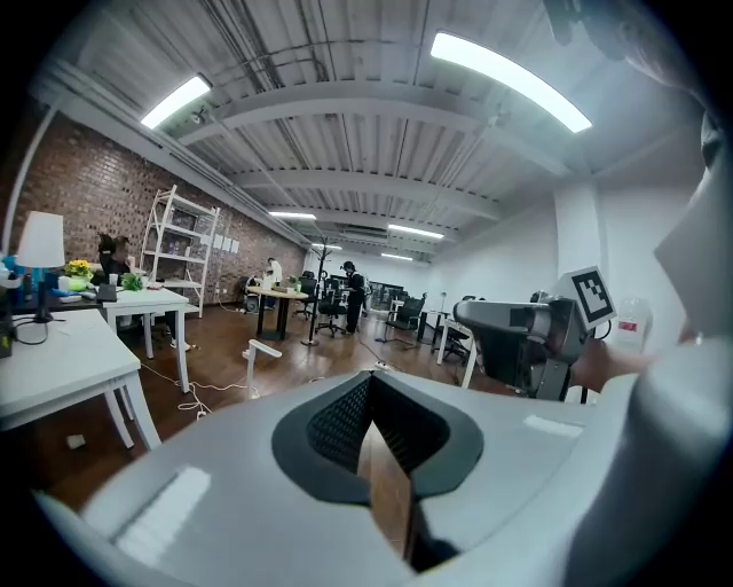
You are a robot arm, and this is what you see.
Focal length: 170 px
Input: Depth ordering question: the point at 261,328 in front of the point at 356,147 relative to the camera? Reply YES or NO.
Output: NO.
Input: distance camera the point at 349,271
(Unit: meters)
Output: 3.55 m.
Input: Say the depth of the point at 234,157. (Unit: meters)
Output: 2.25 m.
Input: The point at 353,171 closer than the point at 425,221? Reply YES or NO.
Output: YES.
